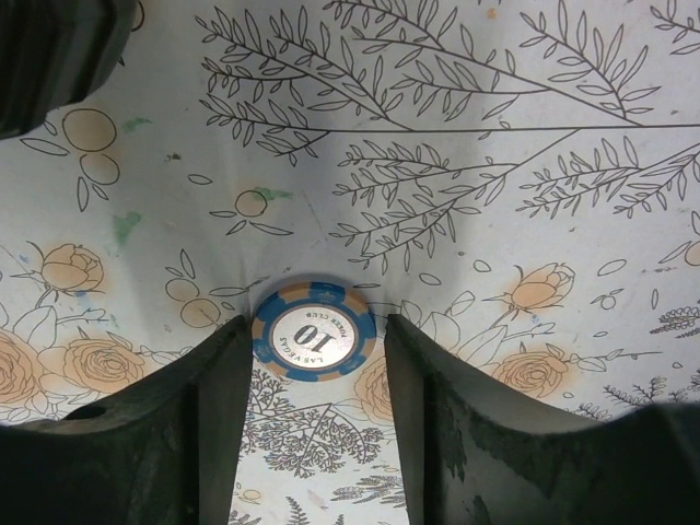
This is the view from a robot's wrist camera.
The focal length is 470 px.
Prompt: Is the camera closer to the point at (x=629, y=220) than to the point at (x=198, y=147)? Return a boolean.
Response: False

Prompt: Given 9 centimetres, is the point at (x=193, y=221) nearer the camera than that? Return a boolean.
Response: False

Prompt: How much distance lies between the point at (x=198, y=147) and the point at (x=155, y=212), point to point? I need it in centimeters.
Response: 2

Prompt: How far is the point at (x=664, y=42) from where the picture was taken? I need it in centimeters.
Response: 11

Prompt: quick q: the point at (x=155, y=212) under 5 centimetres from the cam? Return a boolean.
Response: False

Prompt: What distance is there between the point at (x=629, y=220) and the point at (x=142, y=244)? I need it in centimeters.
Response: 14

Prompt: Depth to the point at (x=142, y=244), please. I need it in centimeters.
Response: 13

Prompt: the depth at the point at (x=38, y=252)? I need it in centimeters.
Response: 13

